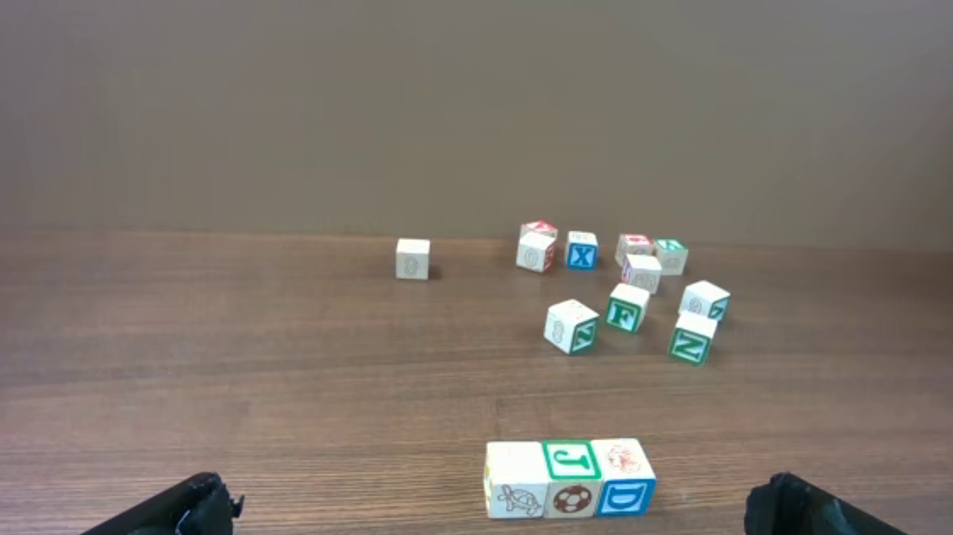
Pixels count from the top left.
Pulled directly away from the camera, would the pale cube @ x=517, y=473 lead the way ahead of the green-marked cube @ x=629, y=298? Answer in JSON.
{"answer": "no"}
Is the green-marked cube @ x=629, y=298 lost if only the left half of the frame is kept? Answer in JSON.
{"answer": "yes"}
